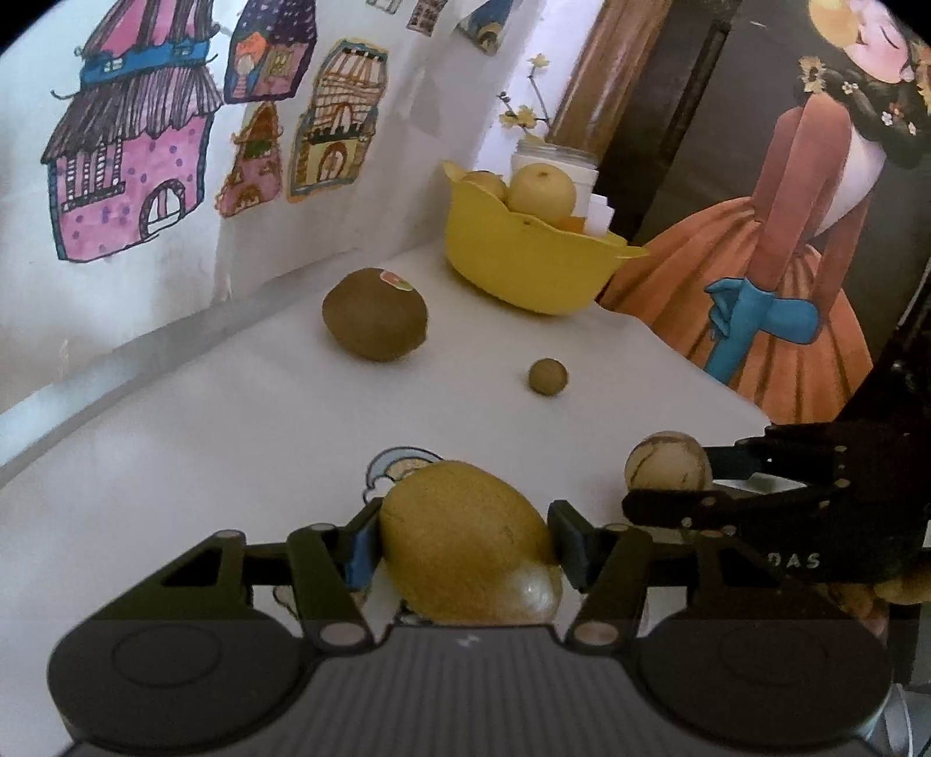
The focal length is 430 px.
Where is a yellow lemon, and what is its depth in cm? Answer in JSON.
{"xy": [466, 542], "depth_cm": 12.4}
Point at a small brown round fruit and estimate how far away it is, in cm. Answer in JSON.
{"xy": [547, 377], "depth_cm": 29.7}
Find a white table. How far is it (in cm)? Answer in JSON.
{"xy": [233, 437], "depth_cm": 17.6}
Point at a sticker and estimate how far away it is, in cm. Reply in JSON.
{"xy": [395, 280], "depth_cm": 25.1}
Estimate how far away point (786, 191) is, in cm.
53.1
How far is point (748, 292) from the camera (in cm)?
64.6
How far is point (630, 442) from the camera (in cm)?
30.1
